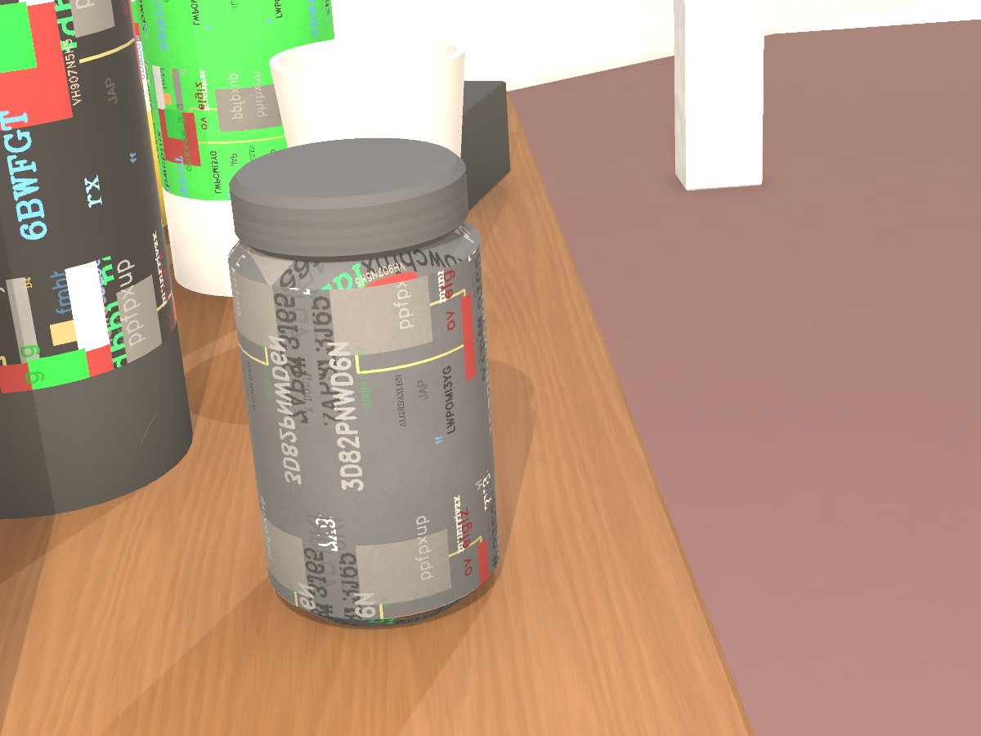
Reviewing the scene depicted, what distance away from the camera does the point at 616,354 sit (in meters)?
2.662

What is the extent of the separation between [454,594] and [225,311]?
252mm

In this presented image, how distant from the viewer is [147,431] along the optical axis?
18.35 inches

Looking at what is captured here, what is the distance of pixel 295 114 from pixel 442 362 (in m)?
0.207

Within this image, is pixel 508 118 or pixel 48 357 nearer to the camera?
pixel 48 357

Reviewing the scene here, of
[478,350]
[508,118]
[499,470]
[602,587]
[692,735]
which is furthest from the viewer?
[508,118]

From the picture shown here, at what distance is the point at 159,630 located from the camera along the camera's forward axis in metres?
0.393

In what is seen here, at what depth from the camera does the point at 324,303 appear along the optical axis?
0.349 m

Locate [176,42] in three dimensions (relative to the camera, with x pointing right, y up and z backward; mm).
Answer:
(-119, 123, -586)

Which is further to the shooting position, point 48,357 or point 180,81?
point 180,81

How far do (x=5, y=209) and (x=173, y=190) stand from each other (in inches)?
7.86

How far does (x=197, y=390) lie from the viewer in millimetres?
535

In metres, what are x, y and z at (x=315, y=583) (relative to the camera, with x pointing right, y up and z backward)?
(-0.043, -0.053, -0.381)

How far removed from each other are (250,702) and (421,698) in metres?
0.040

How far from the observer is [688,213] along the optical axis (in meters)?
3.379

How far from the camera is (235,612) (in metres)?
0.399

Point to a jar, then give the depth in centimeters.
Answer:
(365, 377), 35.6 centimeters

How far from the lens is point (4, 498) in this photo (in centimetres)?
45.2
